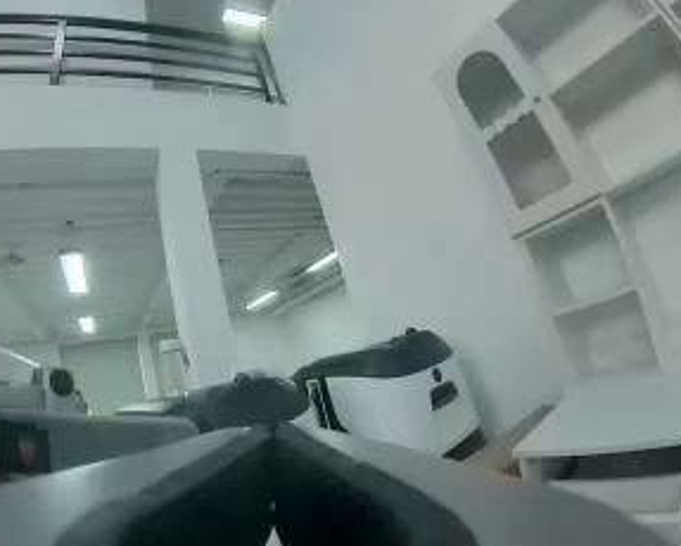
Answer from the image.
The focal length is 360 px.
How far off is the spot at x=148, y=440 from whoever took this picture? 0.5 feet
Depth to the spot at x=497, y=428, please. 4.7 feet
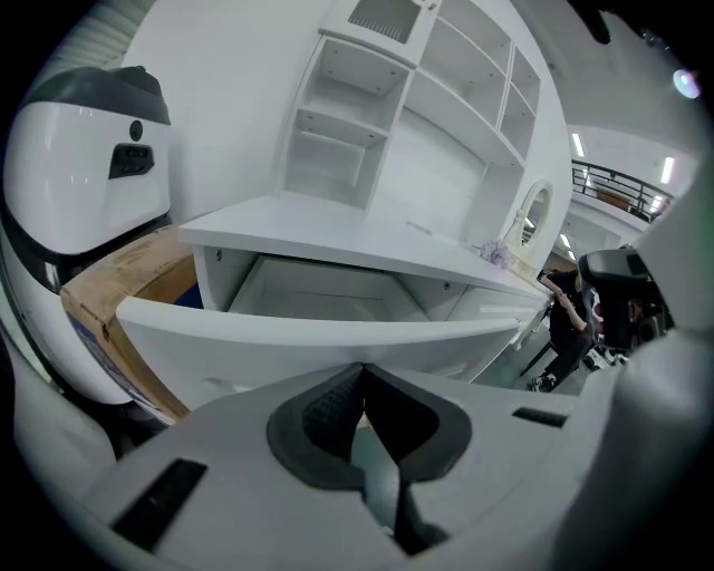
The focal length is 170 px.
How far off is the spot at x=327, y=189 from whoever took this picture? 2.1 feet
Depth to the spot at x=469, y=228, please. 2.8 feet
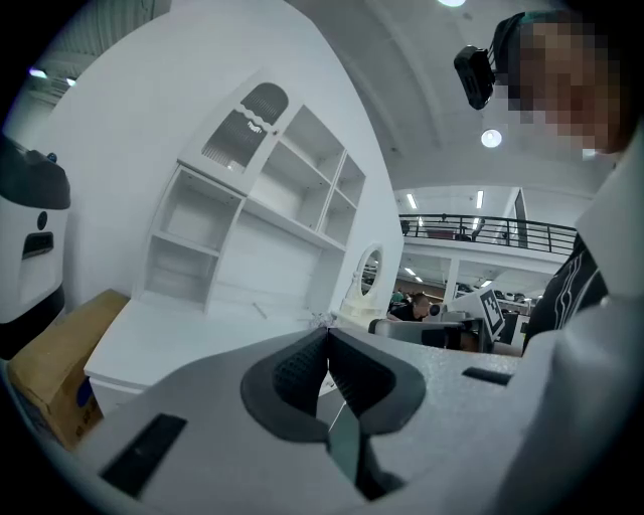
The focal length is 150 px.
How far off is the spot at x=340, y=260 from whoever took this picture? 3.4 feet
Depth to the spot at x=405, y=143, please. 11.9 feet
